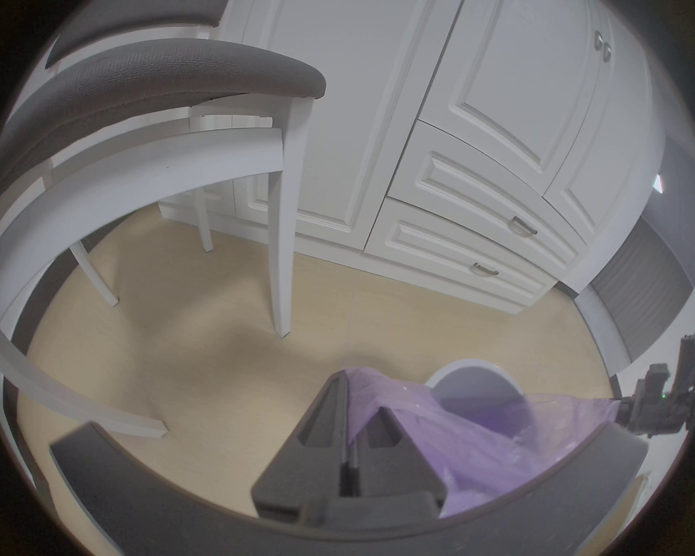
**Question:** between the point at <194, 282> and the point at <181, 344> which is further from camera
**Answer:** The point at <194, 282>.

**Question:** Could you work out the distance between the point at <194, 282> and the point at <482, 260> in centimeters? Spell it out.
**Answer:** Eighty-four centimetres.

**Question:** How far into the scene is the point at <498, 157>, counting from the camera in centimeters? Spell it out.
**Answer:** Thirty centimetres.

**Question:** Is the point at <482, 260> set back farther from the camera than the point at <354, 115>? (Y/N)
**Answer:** Y.

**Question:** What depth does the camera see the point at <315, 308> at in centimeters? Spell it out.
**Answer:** Forty-eight centimetres.

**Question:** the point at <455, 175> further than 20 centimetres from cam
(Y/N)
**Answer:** Y.

